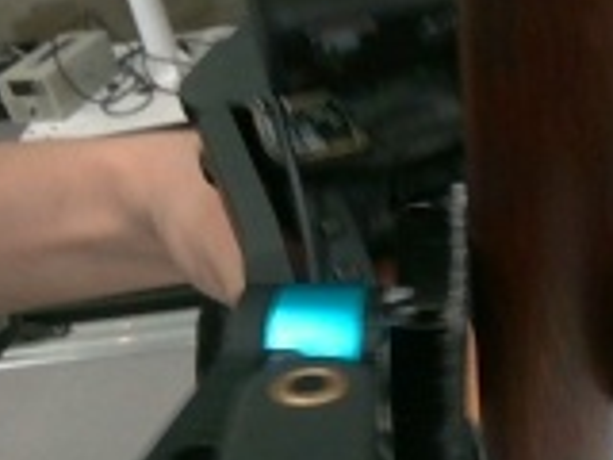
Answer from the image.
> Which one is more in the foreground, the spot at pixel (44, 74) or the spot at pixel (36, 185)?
spot at pixel (36, 185)
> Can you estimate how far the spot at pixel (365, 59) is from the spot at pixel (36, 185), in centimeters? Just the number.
23.9
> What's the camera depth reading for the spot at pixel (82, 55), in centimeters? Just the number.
238.1
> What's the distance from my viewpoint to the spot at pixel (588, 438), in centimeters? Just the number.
9.6
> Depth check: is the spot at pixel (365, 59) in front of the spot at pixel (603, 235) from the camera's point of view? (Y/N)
N
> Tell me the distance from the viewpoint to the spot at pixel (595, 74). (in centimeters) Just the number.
7.5
